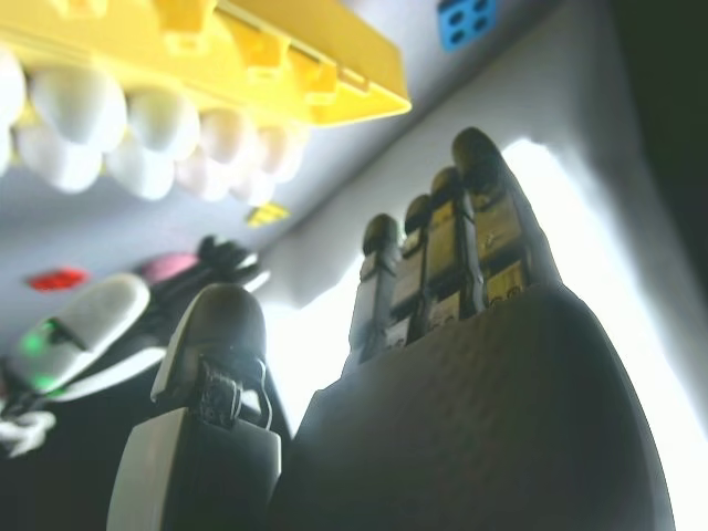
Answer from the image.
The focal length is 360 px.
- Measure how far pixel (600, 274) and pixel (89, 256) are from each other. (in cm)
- 55.9 cm
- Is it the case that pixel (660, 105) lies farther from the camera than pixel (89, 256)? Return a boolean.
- false
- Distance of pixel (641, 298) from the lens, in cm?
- 35.4 cm
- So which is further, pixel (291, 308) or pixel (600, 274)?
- pixel (291, 308)
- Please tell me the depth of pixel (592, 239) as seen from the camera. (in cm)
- 36.4 cm
